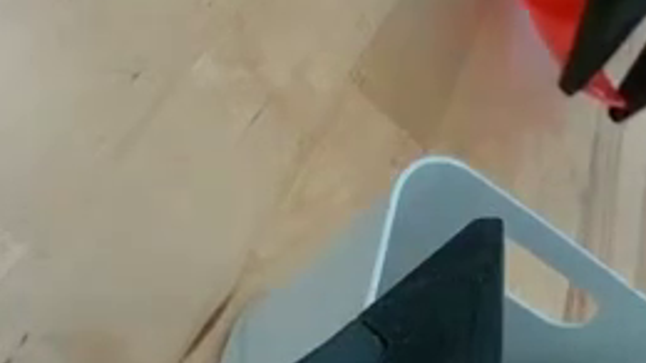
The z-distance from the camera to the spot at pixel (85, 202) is 25.2 cm.
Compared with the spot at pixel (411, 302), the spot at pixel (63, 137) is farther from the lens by 17.7 cm.
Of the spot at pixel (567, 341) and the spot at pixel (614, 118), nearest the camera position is the spot at pixel (567, 341).
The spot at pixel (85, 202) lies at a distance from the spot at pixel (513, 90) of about 24.3 cm.
